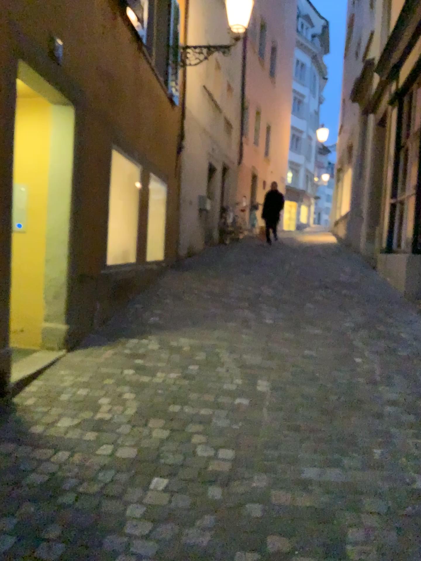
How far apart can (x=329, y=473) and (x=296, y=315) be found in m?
2.86

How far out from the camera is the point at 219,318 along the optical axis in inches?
190

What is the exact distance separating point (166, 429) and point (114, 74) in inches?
134

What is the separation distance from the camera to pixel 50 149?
152 inches

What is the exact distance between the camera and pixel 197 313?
4941mm

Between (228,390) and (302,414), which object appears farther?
(228,390)

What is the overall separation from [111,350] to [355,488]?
2310 mm

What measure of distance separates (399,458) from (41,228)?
2913 millimetres

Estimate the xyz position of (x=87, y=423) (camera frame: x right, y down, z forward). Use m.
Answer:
(-0.66, 0.81, 2.56)

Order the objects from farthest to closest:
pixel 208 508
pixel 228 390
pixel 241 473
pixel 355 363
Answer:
pixel 355 363
pixel 228 390
pixel 241 473
pixel 208 508

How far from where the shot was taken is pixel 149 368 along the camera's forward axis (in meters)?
3.43

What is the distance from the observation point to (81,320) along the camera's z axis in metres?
4.12

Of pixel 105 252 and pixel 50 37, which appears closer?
pixel 50 37

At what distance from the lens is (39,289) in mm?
3557

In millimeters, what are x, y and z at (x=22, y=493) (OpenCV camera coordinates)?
(-778, 907, 1956)

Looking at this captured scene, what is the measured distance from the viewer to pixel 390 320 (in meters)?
4.82

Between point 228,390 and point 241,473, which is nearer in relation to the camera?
point 241,473

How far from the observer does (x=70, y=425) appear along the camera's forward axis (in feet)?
8.32

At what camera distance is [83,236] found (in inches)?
157

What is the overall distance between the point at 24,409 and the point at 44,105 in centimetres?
235

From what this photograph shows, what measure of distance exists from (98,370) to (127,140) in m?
2.64

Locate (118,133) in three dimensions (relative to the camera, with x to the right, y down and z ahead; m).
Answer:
(-0.91, -1.41, 4.72)

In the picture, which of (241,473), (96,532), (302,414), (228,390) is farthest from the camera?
(228,390)
